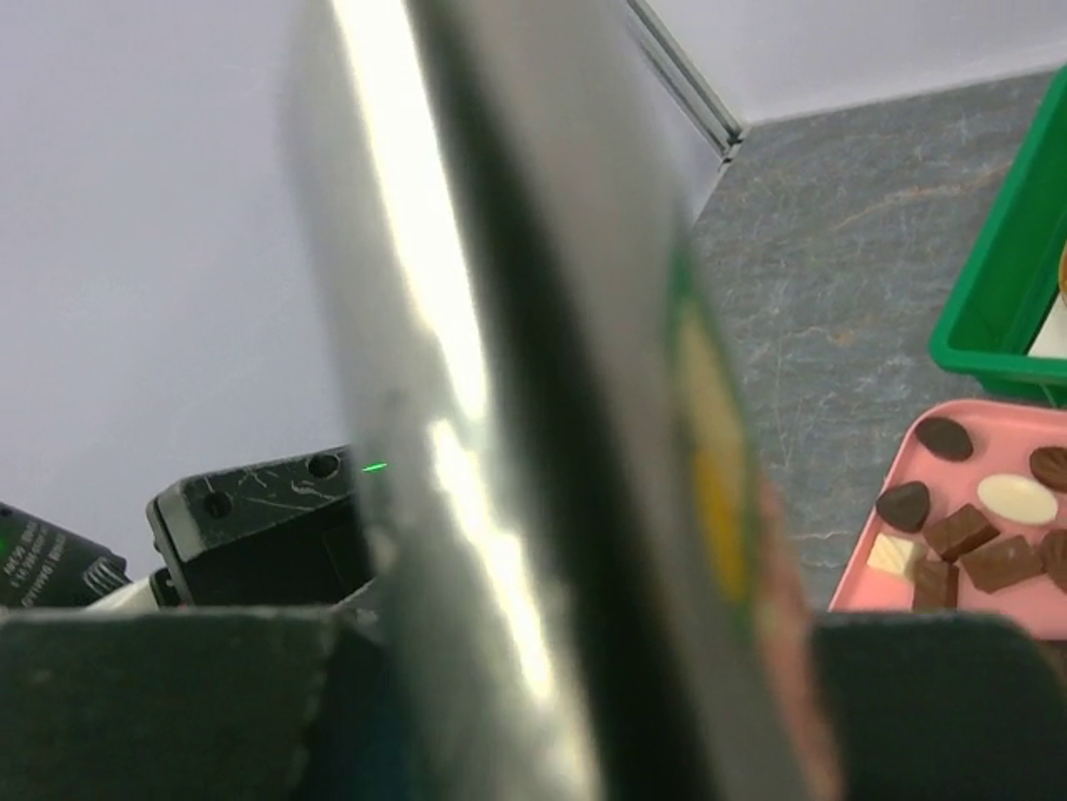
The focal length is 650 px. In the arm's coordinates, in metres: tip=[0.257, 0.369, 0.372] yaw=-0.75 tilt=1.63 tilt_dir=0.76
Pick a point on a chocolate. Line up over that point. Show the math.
Chocolate: at (964, 529)
Spot straight below the gripper: (1014, 795)
Gap right in the image ≈ 0.043 m (measured in the arm's xy plane; from this camera angle, the point appears left of the landing spot)
Gap up in the image ≈ 0.130 m
Image right, in the arm's axes = (cos(yaw), sin(yaw)) = (cos(-0.75), sin(-0.75)) = (0.732, -0.682)
Image up, in the arm's axes = (-sin(yaw), cos(yaw)) = (0.682, 0.732)
Move = gap right · image right + gap up · image up = 0.043 · (0.732, -0.682) + 0.130 · (0.682, 0.732) = (0.120, 0.066) m
Target = tip + move = (0.257, 0.369) + (0.120, 0.066) = (0.377, 0.435) m
Distance to move = √(0.120² + 0.066²) = 0.137 m
Lined up to begin with (within 0.02 m)? 0.137 ≥ 0.02, so no
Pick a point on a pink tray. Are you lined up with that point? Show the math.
Pink tray: at (1006, 429)
Spot straight below the gripper: (1014, 795)
Gap right in the image ≈ 0.092 m
Gap up in the image ≈ 0.186 m
Image right, in the arm's axes = (cos(yaw), sin(yaw)) = (cos(-0.75), sin(-0.75)) = (0.732, -0.682)
Image up, in the arm's axes = (-sin(yaw), cos(yaw)) = (0.682, 0.732)
Move = gap right · image right + gap up · image up = 0.092 · (0.732, -0.682) + 0.186 · (0.682, 0.732) = (0.194, 0.073) m
Target = tip + move = (0.257, 0.369) + (0.194, 0.073) = (0.451, 0.442) m
Distance to move = √(0.194² + 0.073²) = 0.207 m
Lined up (within 0.02 m)? 0.207 ≥ 0.02, so no
